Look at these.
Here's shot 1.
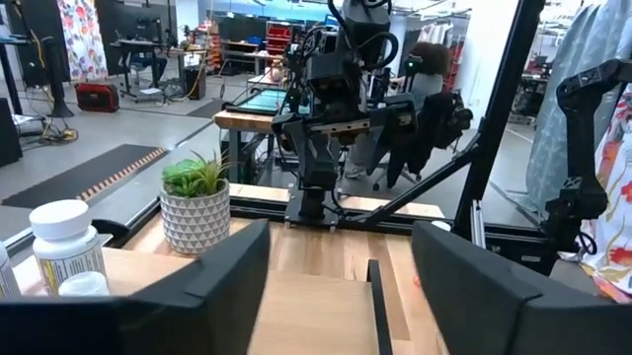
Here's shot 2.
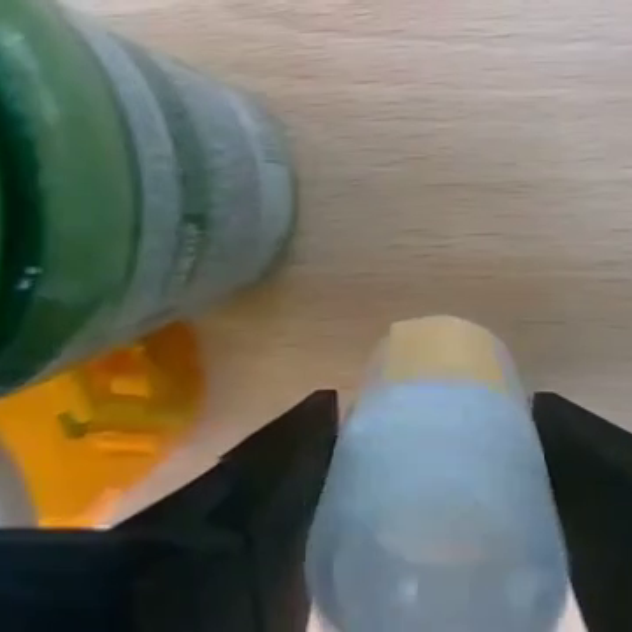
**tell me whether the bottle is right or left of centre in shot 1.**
left

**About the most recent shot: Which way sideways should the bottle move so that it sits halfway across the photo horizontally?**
left

